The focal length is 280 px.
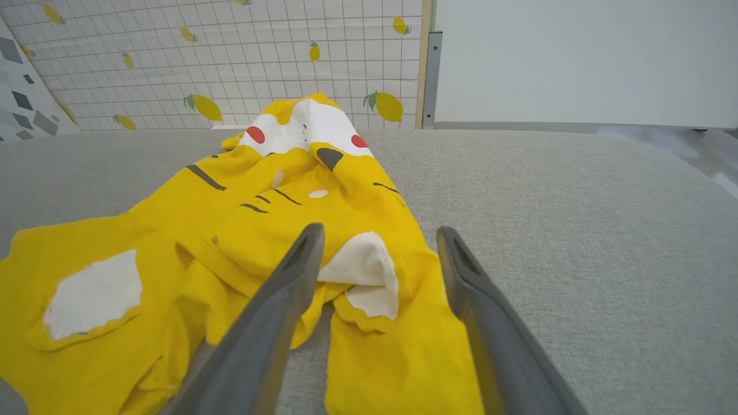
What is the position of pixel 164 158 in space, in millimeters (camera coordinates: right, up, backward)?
(-241, 58, -328)

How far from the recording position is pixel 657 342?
159 mm

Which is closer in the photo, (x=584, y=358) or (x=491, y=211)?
(x=584, y=358)

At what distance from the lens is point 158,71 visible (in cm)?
83.5

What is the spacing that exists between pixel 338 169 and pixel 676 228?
0.29 m

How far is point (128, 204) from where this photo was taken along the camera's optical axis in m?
0.26

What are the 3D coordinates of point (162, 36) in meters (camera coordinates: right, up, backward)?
(-0.581, 0.480, -0.770)

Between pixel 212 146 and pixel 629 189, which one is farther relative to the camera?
pixel 212 146

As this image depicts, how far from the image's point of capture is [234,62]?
801 mm

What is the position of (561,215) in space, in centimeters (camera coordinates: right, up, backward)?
(16.1, -0.7, -23.6)

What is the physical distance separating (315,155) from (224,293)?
0.15 m

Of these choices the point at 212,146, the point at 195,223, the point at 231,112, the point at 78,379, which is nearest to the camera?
the point at 78,379

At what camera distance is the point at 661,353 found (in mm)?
154

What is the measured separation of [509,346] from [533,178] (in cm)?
25.7

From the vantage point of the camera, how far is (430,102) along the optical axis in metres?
0.97

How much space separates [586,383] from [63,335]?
0.29 meters

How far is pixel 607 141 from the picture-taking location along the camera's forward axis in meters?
0.35

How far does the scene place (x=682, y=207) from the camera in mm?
252

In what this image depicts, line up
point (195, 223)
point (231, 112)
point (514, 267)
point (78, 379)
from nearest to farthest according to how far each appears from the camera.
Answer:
point (78, 379) < point (514, 267) < point (195, 223) < point (231, 112)

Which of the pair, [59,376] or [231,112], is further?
[231,112]

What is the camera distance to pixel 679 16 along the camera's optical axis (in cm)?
74.7

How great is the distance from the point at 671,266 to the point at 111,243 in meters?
0.42

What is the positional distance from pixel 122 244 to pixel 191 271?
0.345ft
